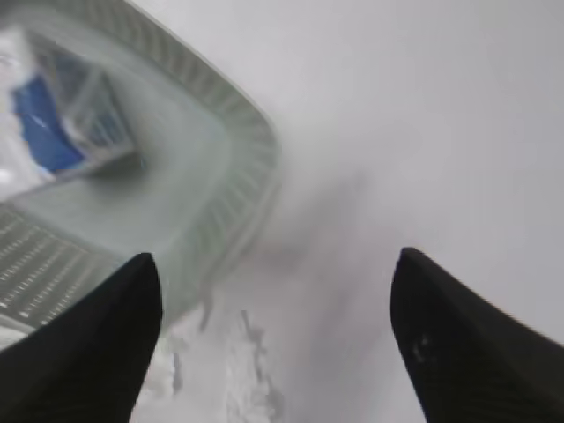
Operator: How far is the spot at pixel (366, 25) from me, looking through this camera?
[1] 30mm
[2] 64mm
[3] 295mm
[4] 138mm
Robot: 3
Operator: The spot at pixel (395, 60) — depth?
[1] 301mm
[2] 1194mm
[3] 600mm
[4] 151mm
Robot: 1
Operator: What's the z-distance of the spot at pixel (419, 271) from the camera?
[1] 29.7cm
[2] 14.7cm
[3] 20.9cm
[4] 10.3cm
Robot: 4
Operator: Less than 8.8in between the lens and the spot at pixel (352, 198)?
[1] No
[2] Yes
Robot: 1
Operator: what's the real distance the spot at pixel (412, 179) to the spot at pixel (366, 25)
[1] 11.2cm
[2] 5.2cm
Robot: 1
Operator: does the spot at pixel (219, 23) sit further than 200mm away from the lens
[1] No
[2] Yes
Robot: 2
